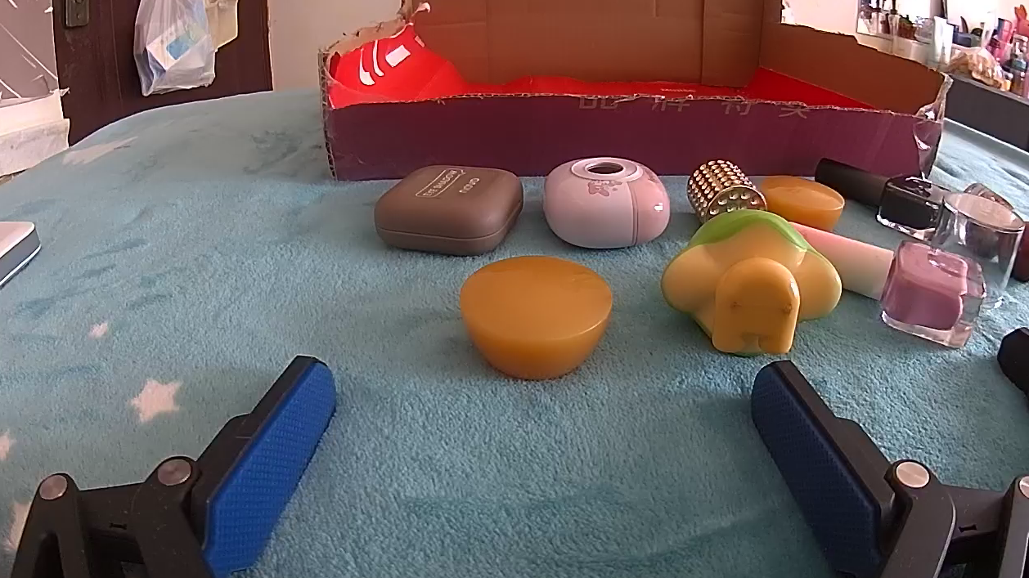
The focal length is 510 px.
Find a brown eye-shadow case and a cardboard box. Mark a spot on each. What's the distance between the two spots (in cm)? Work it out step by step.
Brown eye-shadow case: at (438, 210), depth ~ 16.3 cm
Cardboard box: at (547, 55), depth ~ 46.3 cm
Offset across the image ~ 15.9 cm
Depth offset = 46.3 - 16.3 = 30.0 cm
Total distance = sqrt(offset across the image**2 + depth offset**2) = sqrt(15.9**2 + 30.0**2) = 34.0 cm
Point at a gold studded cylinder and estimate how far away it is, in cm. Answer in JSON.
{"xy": [720, 188], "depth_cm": 17.0}
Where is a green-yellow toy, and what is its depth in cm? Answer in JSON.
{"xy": [748, 276], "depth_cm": 10.8}
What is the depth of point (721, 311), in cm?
11.4
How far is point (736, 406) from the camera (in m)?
0.107
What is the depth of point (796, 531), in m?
0.075
